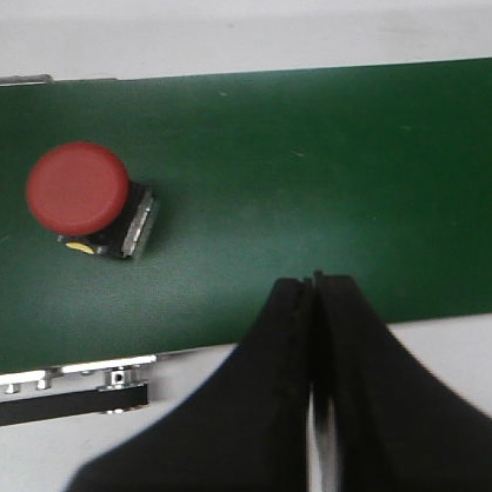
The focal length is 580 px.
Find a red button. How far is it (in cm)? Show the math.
Location: (78, 185)
Opposite edges: (42, 224), (112, 153)
Apparent size = sqrt((112 - 42)^2 + (224 - 153)^2) = 100 px
Physical size ≈ 4.1 cm
Distance from the camera = focal length * physical size / apparent size = 580 * 4.1 / 100 = 23.8 cm
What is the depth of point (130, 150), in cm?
30.6
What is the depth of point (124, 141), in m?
0.307
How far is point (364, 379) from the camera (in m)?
0.078
